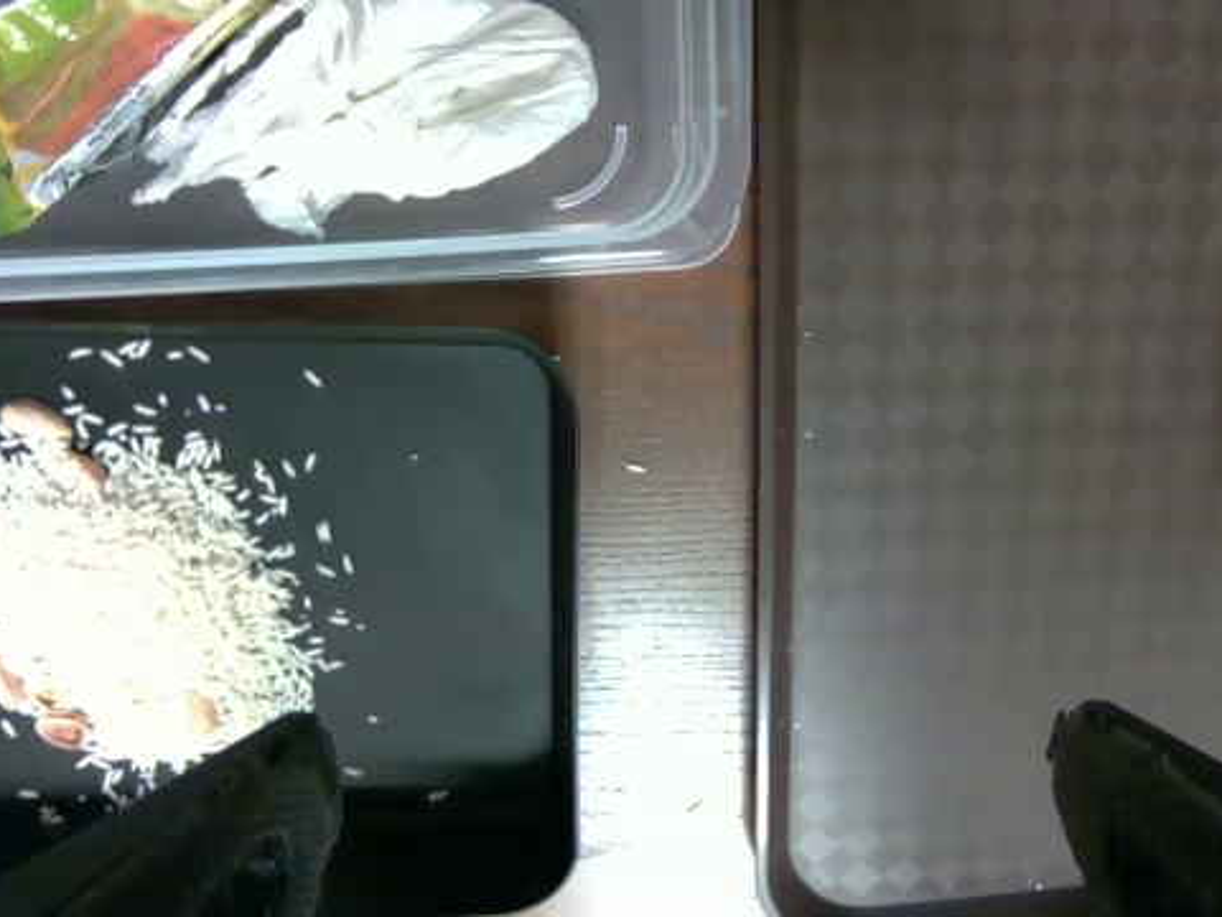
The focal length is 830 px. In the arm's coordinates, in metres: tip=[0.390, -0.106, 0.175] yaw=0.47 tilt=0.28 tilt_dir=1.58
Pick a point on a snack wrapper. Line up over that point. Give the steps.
Snack wrapper: pixel (85, 80)
Spot straight below the gripper: (616, 449)
Error right in the picture ≈ -0.132 m
Error up in the picture ≈ 0.102 m
Picture right, in the arm's axes = (cos(yaw), sin(yaw)) = (cos(0.47), sin(0.47)) = (0.892, 0.453)
Picture up, in the arm's axes = (-sin(yaw), cos(yaw)) = (-0.453, 0.892)
Move = error right × picture right + error up × picture up = -0.132 × (0.892, 0.453) + 0.102 × (-0.453, 0.892) = (-0.164, 0.031) m
Goal = tip + move = (0.390, -0.106) + (-0.164, 0.031) = (0.226, -0.075) m
Distance to move = √((-0.164)² + 0.031²) = 0.167 m
Lined up before the move (within 0.02 m)? 0.167 ≥ 0.02, so no
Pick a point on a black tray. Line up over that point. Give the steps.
Black tray: pixel (456, 459)
Spot straight below the gripper: (616, 449)
Error right in the picture ≈ -0.051 m
Error up in the picture ≈ -0.002 m
Picture right, in the arm's axes = (cos(yaw), sin(yaw)) = (cos(0.47), sin(0.47)) = (0.892, 0.453)
Picture up, in the arm's axes = (-sin(yaw), cos(yaw)) = (-0.453, 0.892)
Move = error right × picture right + error up × picture up = -0.051 × (0.892, 0.453) + (-0.002) × (-0.453, 0.892) = (-0.045, -0.025) m
Goal = tip + move = (0.390, -0.106) + (-0.045, -0.025) = (0.345, -0.131) m
Distance to move = √((-0.045)² + (-0.025)²) = 0.051 m
Lined up before the move (within 0.02 m)? 0.051 ≥ 0.02, so no
